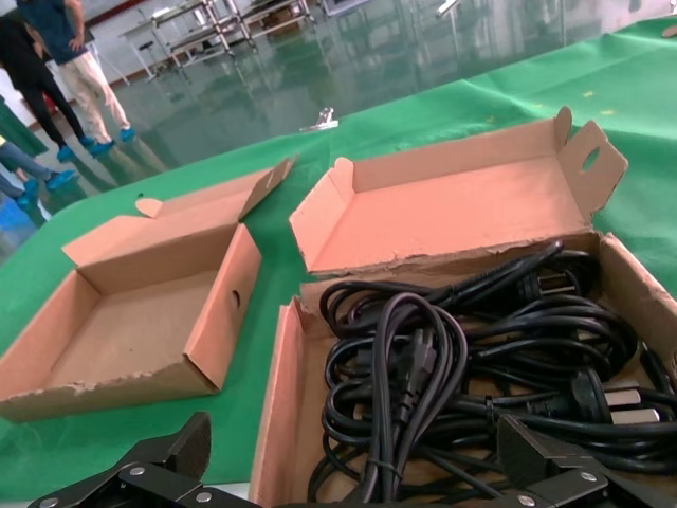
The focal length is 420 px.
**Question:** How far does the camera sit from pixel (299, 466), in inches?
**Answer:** Roughly 10.7 inches from the viewpoint.

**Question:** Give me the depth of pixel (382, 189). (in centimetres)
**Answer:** Approximately 48.8 centimetres.

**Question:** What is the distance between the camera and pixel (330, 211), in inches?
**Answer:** 17.4 inches from the camera.

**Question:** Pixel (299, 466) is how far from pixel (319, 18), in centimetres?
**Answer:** Roughly 440.8 centimetres.

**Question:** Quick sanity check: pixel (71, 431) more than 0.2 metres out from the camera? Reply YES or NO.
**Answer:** YES

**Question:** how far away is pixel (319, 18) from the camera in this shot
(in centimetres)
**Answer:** Roughly 395.4 centimetres.

